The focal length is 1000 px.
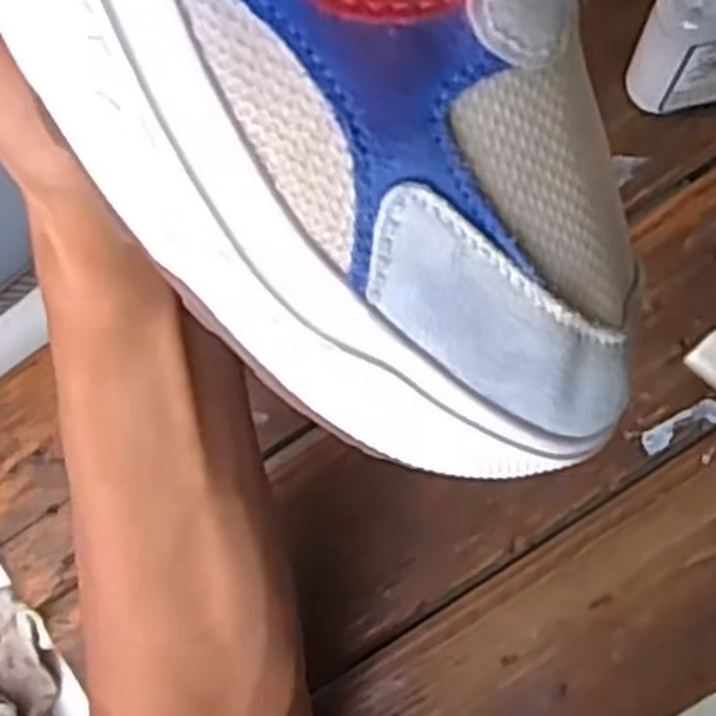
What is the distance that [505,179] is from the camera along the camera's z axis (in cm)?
17.3

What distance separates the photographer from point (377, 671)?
428mm

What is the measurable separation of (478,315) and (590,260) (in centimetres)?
2.4

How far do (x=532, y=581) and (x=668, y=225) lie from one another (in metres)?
0.16

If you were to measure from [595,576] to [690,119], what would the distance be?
0.642ft

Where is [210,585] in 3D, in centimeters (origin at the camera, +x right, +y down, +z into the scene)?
(-4.6, 7.1, 31.0)

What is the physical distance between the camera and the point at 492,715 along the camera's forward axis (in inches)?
16.51

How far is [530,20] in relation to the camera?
16.1 centimetres

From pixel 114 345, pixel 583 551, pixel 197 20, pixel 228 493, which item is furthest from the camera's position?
pixel 583 551

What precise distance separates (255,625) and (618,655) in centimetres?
17.2

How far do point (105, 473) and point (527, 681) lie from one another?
22.6cm

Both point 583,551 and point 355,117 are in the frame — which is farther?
point 583,551

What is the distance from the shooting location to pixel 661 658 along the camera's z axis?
1.355 ft

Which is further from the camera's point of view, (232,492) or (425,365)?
(232,492)

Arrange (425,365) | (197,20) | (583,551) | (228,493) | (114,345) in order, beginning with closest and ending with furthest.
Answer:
(197,20), (425,365), (114,345), (228,493), (583,551)

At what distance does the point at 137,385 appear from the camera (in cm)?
25.8

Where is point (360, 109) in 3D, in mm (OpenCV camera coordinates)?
(0, -39, 161)

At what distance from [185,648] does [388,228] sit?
0.20 m

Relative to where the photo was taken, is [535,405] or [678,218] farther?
[678,218]

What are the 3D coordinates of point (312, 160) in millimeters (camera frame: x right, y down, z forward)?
(-8, -32, 166)

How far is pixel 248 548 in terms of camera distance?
31.0 cm

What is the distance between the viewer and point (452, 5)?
154mm

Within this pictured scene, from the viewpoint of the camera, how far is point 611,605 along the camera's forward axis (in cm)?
41.5
